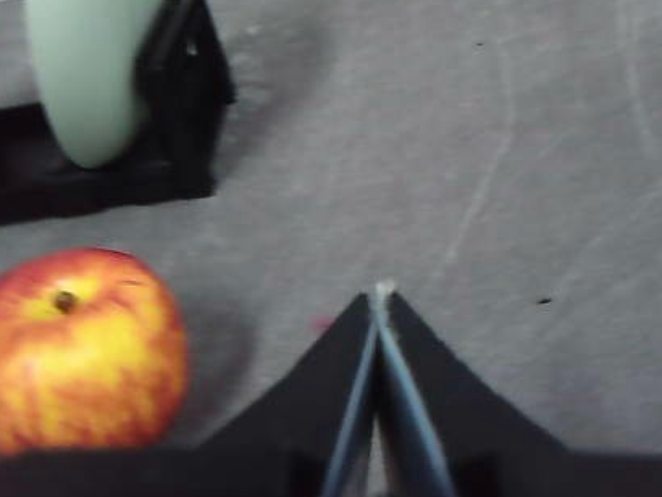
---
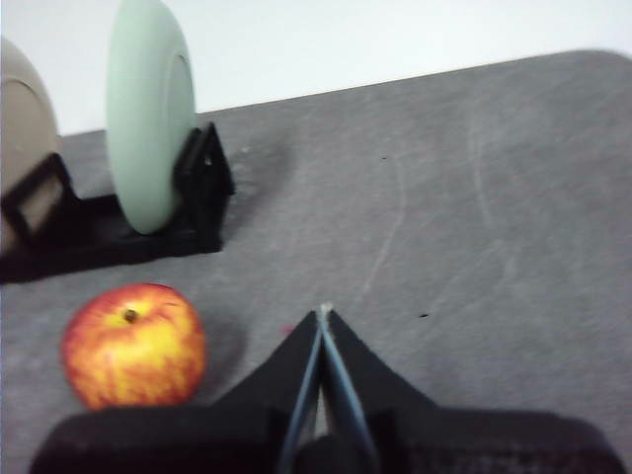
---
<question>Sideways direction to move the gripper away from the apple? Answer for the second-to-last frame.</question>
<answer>right</answer>
